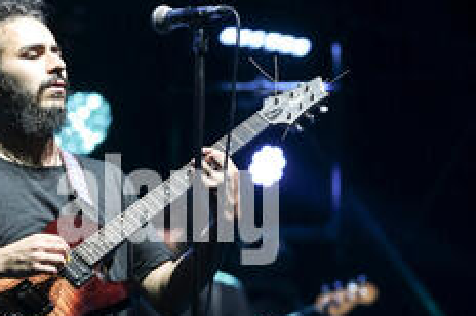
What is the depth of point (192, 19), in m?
4.297
